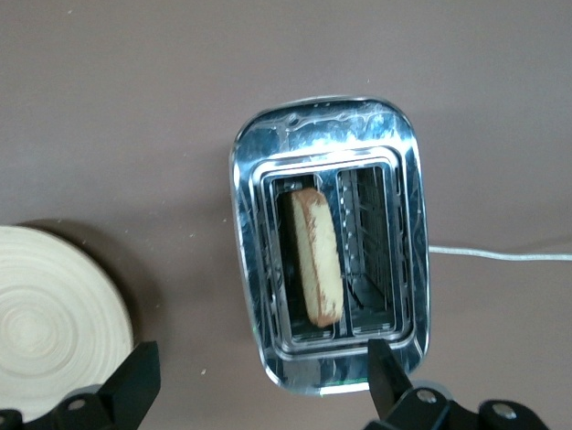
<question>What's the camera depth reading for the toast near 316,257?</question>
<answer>253 millimetres</answer>
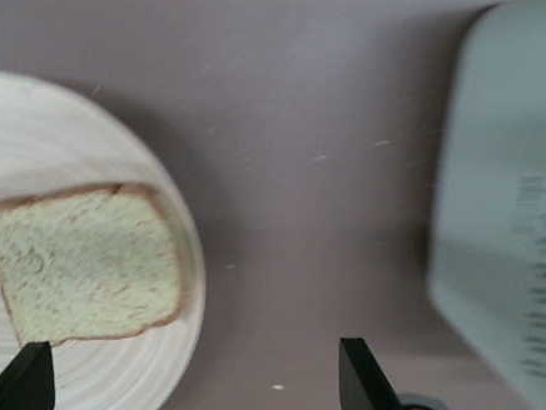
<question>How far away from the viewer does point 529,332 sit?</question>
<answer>261 millimetres</answer>
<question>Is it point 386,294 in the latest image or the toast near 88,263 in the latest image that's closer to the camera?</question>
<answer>the toast near 88,263 in the latest image</answer>
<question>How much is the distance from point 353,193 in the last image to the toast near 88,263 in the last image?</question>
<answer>201 millimetres</answer>
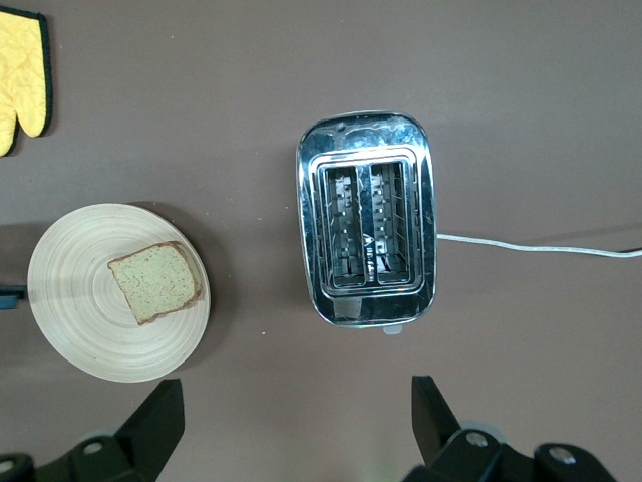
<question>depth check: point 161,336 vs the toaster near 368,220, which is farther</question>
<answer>point 161,336</answer>
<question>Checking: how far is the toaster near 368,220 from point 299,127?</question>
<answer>237 millimetres</answer>
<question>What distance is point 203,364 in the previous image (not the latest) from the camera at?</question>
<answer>402 millimetres</answer>
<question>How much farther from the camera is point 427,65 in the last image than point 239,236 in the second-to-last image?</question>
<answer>199 millimetres</answer>
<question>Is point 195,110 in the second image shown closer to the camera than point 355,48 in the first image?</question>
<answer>yes</answer>
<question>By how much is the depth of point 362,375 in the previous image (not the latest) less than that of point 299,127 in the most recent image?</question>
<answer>473 millimetres</answer>
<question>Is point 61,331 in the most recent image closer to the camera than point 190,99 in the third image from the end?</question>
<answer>no</answer>
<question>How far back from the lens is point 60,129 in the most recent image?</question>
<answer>622 millimetres</answer>
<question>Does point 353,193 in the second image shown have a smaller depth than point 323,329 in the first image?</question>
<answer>no</answer>
